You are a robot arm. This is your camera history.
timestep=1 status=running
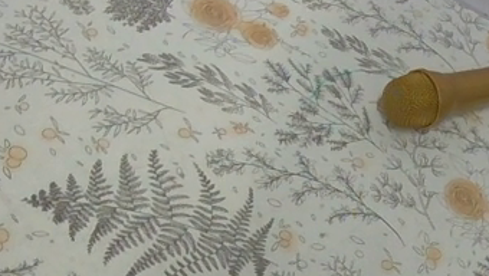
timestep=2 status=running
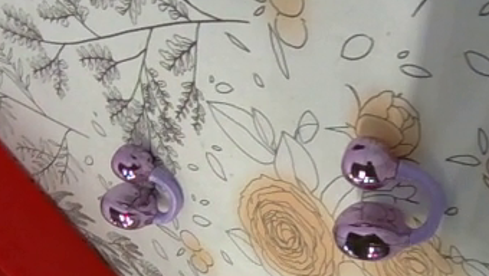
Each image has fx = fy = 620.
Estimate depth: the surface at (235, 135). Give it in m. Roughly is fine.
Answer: 0.18
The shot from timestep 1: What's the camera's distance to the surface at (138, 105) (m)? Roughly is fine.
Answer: 0.48
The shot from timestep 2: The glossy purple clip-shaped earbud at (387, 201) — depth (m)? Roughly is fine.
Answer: 0.15
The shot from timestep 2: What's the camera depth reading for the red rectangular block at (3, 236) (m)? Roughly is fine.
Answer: 0.27
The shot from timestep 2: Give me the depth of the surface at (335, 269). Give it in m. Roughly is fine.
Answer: 0.18
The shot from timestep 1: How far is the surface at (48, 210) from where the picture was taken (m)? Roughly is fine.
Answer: 0.42
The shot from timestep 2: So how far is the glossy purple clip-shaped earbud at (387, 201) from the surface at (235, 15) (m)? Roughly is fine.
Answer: 0.06
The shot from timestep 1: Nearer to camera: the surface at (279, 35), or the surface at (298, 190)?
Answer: surface at (298, 190)
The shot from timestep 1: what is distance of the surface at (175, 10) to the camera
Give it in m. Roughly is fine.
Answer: 0.55
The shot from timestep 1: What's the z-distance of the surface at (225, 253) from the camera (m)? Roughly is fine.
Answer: 0.43
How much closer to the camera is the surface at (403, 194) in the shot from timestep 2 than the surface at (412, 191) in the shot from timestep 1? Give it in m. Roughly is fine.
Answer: 0.34
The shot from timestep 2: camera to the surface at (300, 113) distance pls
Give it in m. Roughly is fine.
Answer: 0.16
